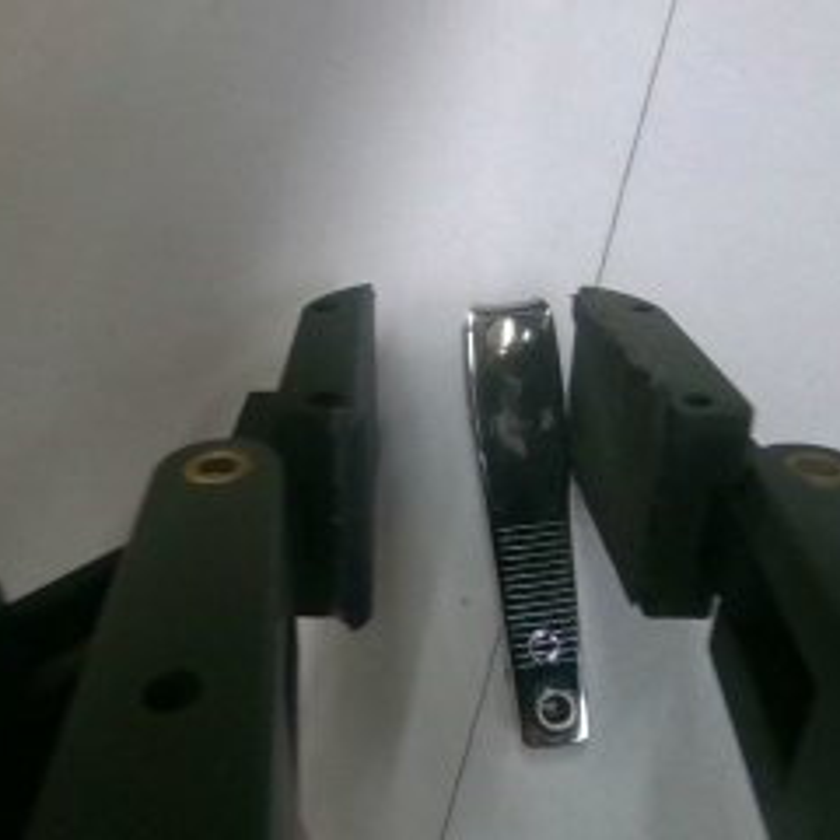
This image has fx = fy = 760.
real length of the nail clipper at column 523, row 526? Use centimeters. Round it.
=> I'd say 6 centimeters.
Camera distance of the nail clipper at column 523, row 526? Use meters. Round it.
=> About 0.10 meters.
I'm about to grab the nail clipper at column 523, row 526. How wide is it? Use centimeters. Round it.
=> Around 1 centimeter across.
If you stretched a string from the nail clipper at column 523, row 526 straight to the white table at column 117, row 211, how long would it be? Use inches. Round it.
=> I'd say 3 inches.
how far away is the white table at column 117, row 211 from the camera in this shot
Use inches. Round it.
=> I'd estimate 4 inches.
